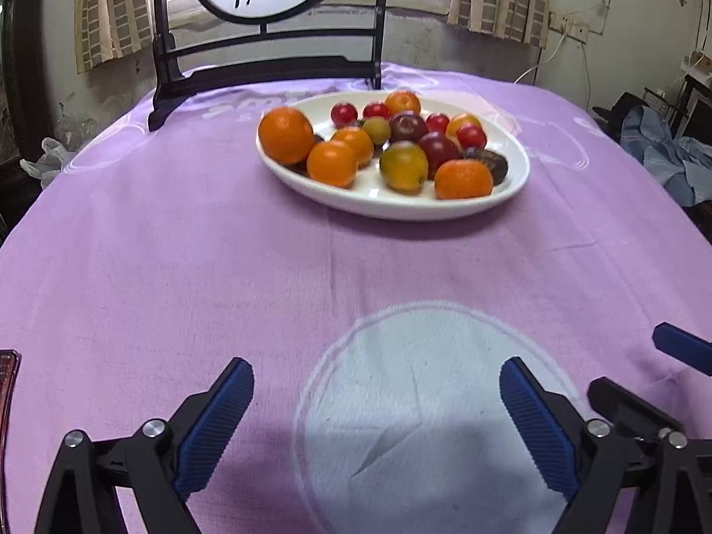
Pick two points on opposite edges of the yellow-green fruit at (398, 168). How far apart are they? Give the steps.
Real size ~ 3.8 cm
Edge pixels: (379, 168), (428, 168)
Apparent size = 428 - 379 = 49 px
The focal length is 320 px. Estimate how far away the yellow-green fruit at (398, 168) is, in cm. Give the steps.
Depth = focal length * real size / apparent size = 320 * 3.8 / 49 = 24.8 cm
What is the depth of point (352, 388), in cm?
15.3
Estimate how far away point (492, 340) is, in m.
0.175
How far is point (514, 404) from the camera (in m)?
0.098
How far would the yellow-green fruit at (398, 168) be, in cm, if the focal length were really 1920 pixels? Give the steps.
Depth = focal length * real size / apparent size = 1920 * 3.8 / 49 = 148.9 cm
